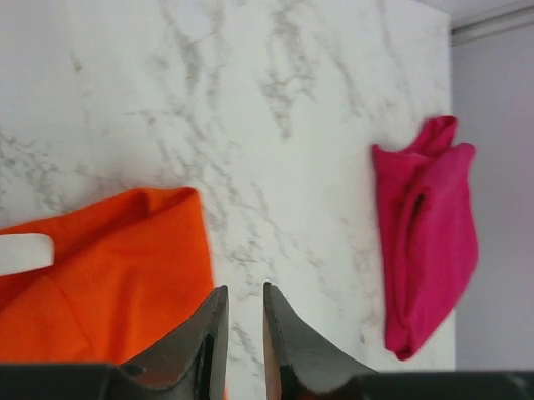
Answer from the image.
Tell me how much farther the gripper must advance to line up with the small white tag.
2.1 centimetres.
How far forward of the tool tip is the orange cloth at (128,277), along the tool axis?
3.5 centimetres.
what sideways move puts the gripper in line with the small white tag?
9.9 centimetres left.
How far is the orange cloth displaced sideways from the gripper fingers?
6.0 centimetres left.
